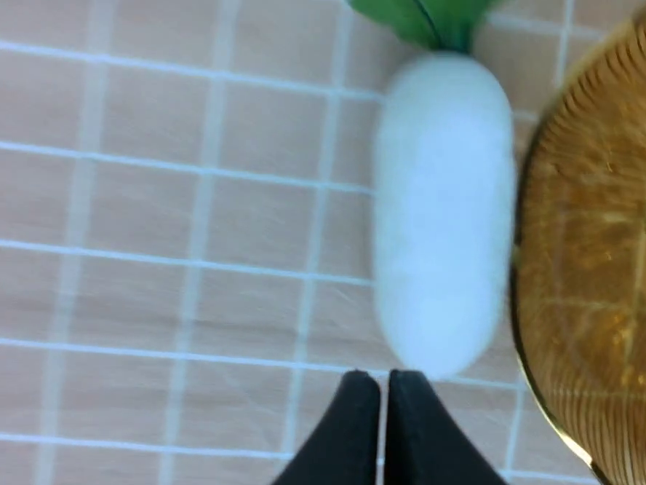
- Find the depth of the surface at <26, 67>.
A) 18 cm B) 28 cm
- B
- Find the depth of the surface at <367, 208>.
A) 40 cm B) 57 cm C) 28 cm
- C
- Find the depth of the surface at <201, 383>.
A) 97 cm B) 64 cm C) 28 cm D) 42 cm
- C
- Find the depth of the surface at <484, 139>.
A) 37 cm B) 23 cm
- B
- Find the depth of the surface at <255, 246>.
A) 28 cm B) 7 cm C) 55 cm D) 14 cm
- A
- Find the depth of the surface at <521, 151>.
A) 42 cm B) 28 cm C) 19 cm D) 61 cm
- B
